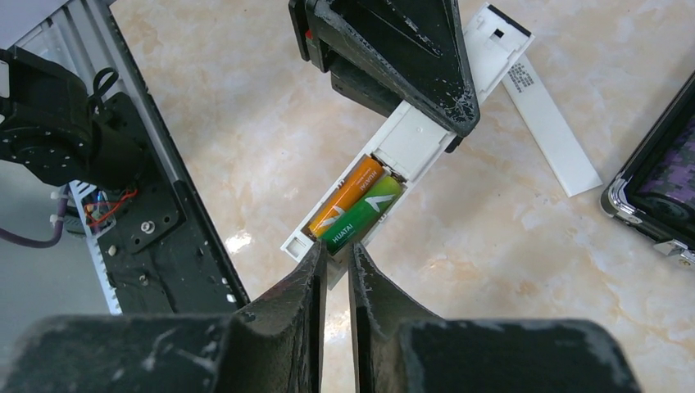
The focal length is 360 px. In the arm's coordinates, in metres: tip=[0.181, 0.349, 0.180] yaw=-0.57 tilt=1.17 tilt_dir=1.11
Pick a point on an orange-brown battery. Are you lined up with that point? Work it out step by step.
Orange-brown battery: at (361, 180)
Going straight down, the gripper lands at: (339, 248)
Error right in the image ~ 0.010 m
Error up in the image ~ 0.029 m
Image right, in the arm's axes = (cos(yaw), sin(yaw)) = (cos(-0.57), sin(-0.57)) = (0.842, -0.540)
Image up, in the arm's axes = (-sin(yaw), cos(yaw)) = (0.540, 0.842)
Move = error right * image right + error up * image up = 0.010 * (0.842, -0.540) + 0.029 * (0.540, 0.842) = (0.024, 0.019) m
Target = tip + move = (0.181, 0.349) + (0.024, 0.019) = (0.205, 0.368) m
Distance to move = sqrt(0.024**2 + 0.019**2) = 0.031 m
Lined up (within 0.02 m)? 0.031 >= 0.02, so no
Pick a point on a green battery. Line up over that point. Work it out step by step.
Green battery: at (365, 212)
Going straight down, the gripper lands at: (339, 248)
Error right in the image ~ 0.011 m
Error up in the image ~ 0.016 m
Image right, in the arm's axes = (cos(yaw), sin(yaw)) = (cos(-0.57), sin(-0.57)) = (0.842, -0.540)
Image up, in the arm's axes = (-sin(yaw), cos(yaw)) = (0.540, 0.842)
Move = error right * image right + error up * image up = 0.011 * (0.842, -0.540) + 0.016 * (0.540, 0.842) = (0.018, 0.008) m
Target = tip + move = (0.181, 0.349) + (0.018, 0.008) = (0.199, 0.357) m
Distance to move = sqrt(0.018**2 + 0.008**2) = 0.01970 m
Already lined up (within 0.02 m)? 0.01970 < 0.02, so yes
